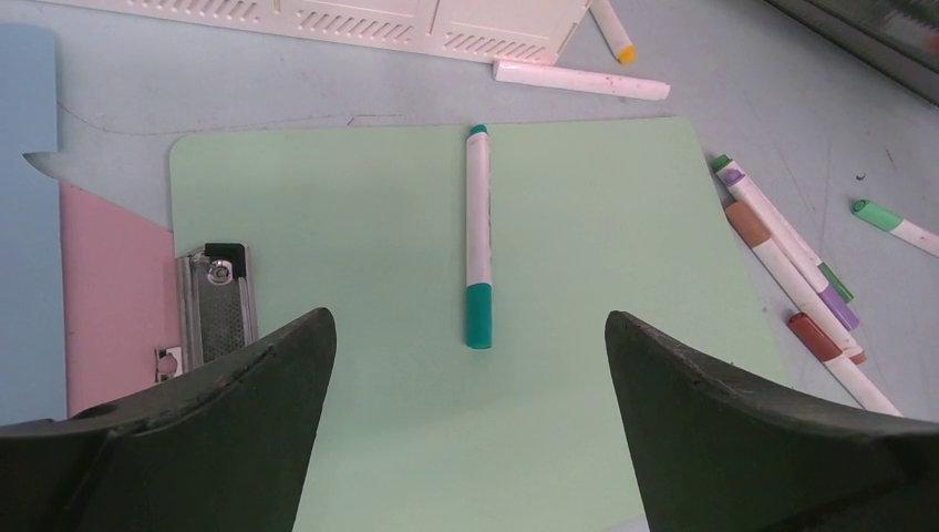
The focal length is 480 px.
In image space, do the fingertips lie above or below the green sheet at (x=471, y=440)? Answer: The fingertips appear above the green sheet at (x=471, y=440) in the image.
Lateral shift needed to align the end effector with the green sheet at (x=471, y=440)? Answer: It's 1 mm to the right.
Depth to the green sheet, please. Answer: Roughly 217 mm.
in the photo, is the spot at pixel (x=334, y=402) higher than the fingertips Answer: No.
